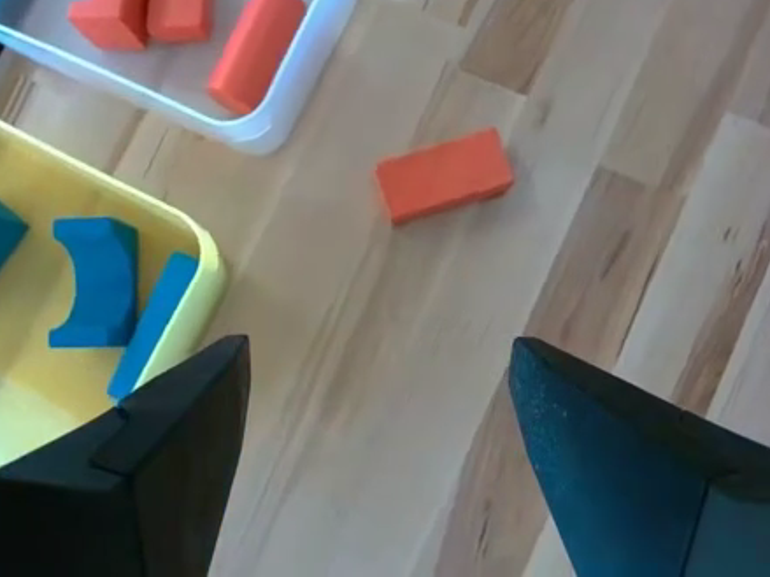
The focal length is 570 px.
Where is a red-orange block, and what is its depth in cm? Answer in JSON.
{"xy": [449, 174], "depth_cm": 26.5}
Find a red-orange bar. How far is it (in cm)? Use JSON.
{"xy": [258, 42], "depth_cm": 26.4}
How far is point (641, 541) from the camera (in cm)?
6.9
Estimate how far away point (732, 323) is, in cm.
25.6
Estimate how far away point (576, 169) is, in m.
0.273
